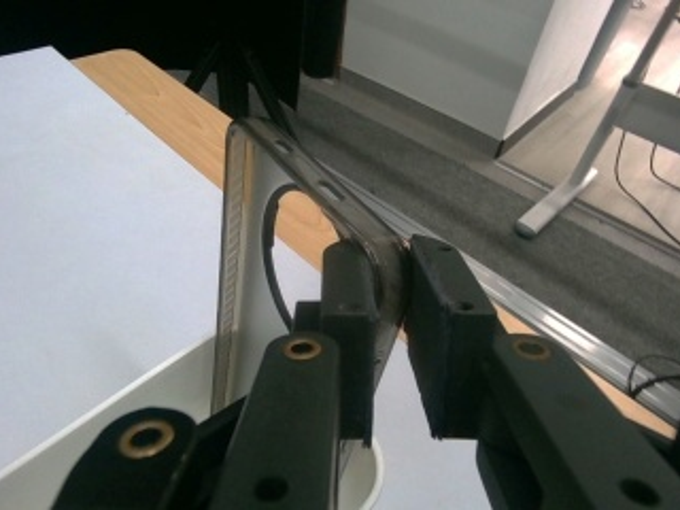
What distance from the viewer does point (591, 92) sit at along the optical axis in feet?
7.20

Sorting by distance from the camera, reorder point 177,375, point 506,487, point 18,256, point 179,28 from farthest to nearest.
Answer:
1. point 179,28
2. point 18,256
3. point 177,375
4. point 506,487

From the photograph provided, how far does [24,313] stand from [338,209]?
11.99 inches

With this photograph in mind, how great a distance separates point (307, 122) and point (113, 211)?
4.635 feet

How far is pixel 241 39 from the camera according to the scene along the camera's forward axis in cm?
148.8

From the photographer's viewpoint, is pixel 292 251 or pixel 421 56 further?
pixel 421 56

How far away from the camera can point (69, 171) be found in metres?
0.42

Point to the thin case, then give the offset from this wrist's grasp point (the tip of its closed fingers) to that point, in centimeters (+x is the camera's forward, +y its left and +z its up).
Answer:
[247, 243], offset (5.8, 4.4, 1.1)

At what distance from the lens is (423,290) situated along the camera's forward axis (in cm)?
9.0

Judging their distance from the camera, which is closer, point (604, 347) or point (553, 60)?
point (604, 347)

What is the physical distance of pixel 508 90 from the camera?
1.53 m

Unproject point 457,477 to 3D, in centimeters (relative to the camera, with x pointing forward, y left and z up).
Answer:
(27.5, -7.1, -13.3)

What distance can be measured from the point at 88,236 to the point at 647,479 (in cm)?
40.2

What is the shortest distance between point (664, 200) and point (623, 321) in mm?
685

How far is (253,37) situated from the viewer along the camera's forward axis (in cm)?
145.6

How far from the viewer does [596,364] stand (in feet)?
3.68

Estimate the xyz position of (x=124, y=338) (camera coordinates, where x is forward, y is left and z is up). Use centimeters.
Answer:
(31.2, 14.5, -5.7)

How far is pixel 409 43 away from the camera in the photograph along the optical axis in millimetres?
1674
